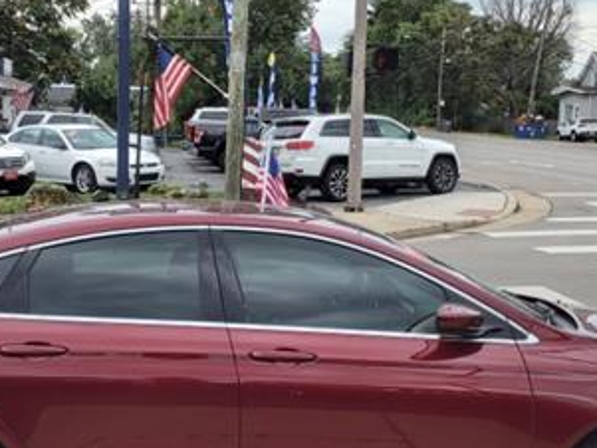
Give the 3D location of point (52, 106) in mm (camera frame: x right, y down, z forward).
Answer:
(-13121, -6297, 50624)

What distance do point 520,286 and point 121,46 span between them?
26.1 ft

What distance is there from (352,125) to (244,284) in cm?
1341

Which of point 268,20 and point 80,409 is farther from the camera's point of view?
point 268,20

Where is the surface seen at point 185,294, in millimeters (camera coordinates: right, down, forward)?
(-439, 272, 3712)

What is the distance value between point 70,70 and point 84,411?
162 ft

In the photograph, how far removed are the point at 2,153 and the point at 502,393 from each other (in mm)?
17144

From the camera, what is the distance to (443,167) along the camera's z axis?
20397mm

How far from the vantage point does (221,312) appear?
145 inches

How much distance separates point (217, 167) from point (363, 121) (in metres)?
10.2

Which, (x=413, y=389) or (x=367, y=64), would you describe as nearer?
(x=413, y=389)

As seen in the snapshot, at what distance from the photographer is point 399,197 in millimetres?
19924

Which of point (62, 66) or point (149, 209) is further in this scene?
point (62, 66)

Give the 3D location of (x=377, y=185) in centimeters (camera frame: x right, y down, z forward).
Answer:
(168, -83, 2068)

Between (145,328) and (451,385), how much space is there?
116 cm

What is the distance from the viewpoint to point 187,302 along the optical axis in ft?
12.1

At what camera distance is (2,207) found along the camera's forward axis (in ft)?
54.7

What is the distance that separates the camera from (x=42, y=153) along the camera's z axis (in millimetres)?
20772

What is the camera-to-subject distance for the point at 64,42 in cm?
5004

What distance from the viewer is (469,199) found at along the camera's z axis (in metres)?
19.1

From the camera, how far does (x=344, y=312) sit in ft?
12.3

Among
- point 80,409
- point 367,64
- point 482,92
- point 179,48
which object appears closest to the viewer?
point 80,409

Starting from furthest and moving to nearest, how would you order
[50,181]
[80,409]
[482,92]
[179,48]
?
[482,92] > [179,48] > [50,181] > [80,409]
